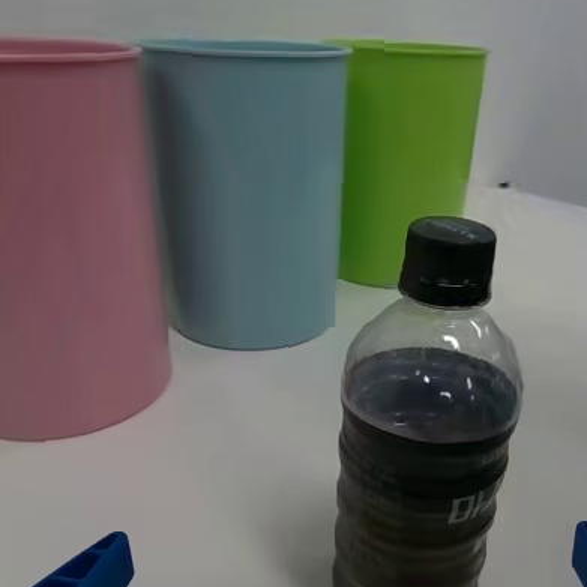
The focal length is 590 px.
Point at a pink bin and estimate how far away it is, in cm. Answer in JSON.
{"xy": [81, 301], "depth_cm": 35.1}
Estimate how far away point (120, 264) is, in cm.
36.3
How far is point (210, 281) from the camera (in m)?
0.467
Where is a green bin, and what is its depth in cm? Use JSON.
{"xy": [412, 126], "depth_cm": 53.4}
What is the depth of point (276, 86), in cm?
39.2
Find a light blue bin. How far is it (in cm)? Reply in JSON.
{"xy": [248, 167], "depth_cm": 41.6}
